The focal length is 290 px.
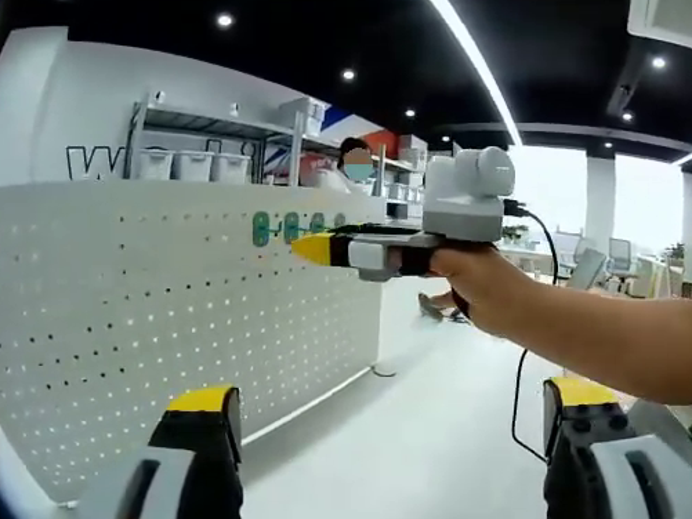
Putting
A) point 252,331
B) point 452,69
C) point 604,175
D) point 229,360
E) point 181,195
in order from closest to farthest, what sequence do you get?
point 181,195
point 229,360
point 252,331
point 452,69
point 604,175

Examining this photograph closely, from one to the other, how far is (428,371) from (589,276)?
0.749 metres

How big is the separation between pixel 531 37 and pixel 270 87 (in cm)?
290.1

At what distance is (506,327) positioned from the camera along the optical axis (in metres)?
0.199

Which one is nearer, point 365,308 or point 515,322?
point 515,322

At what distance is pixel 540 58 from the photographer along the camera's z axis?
2.077 metres

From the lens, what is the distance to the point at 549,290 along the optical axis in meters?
0.184

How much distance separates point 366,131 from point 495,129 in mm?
2383

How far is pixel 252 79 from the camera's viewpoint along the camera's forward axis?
2.706 m

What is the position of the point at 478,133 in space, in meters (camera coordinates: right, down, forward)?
(2.561, -2.518, 4.956)

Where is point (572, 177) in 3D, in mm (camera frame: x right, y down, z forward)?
(4305, -1591, 4208)

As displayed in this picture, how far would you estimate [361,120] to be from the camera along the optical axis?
4.303 m

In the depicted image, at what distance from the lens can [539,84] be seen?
2644 mm

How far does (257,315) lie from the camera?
1.236 feet

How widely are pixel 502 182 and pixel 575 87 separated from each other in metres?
4.107

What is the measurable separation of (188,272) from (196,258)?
0.060 ft

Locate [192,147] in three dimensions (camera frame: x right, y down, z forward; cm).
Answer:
(-149.5, -103.6, 236.0)

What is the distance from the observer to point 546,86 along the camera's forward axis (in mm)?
2620

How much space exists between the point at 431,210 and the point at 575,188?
5.990 m

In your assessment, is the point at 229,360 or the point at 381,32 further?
the point at 381,32

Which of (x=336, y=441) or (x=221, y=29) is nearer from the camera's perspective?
(x=336, y=441)

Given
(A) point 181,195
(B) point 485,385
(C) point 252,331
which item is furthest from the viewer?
(B) point 485,385

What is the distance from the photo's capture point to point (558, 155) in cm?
433.1
